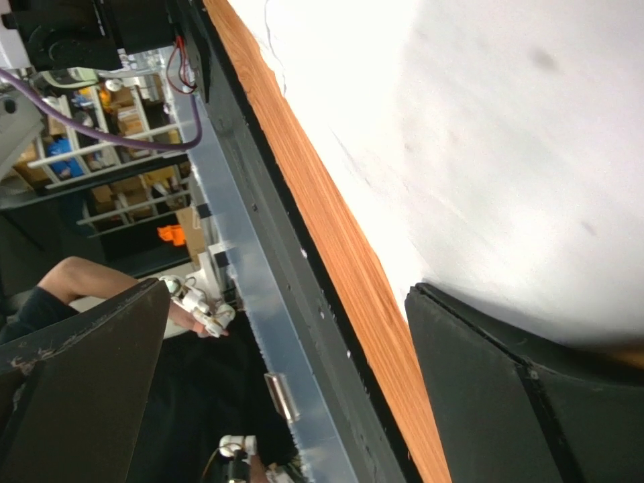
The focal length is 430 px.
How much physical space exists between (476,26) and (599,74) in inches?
1.22

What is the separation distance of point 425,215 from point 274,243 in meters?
0.231

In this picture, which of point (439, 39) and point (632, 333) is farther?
point (439, 39)

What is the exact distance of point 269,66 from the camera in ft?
0.777

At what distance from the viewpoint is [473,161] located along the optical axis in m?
0.112

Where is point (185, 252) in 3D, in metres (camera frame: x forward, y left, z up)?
(4.518, 1.461, -0.120)

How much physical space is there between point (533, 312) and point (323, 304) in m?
0.188

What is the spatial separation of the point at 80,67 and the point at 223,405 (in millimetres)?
743

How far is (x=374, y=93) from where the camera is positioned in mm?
146

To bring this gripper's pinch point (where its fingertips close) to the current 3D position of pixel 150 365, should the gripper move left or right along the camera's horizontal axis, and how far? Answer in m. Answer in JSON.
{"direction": "left", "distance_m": 0.041}

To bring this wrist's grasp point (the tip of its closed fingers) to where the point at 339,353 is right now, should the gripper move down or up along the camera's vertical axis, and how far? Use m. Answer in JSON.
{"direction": "down", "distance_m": 0.058}

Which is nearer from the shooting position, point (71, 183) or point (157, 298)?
point (157, 298)

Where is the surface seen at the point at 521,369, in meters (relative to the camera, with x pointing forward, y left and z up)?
(0.081, -0.036, -0.023)

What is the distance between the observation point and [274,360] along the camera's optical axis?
621 millimetres

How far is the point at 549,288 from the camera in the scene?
10.3cm

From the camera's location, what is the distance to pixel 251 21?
240 millimetres

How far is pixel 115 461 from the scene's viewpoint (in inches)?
4.10

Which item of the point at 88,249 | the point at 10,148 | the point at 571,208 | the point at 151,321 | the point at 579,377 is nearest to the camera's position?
the point at 579,377

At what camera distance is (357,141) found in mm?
169

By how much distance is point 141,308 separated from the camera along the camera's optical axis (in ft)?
0.405

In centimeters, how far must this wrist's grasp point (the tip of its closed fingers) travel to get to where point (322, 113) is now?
8.6

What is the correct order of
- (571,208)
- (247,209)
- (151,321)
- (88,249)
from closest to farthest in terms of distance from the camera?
(571,208) → (151,321) → (247,209) → (88,249)

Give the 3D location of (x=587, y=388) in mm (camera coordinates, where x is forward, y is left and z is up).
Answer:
(64, -37, -21)

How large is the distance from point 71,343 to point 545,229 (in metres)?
0.105

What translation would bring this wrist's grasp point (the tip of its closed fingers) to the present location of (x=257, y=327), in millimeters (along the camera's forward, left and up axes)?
(538, 93, -121)

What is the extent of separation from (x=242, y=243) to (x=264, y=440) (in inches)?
22.93

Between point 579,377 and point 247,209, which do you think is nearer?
point 579,377
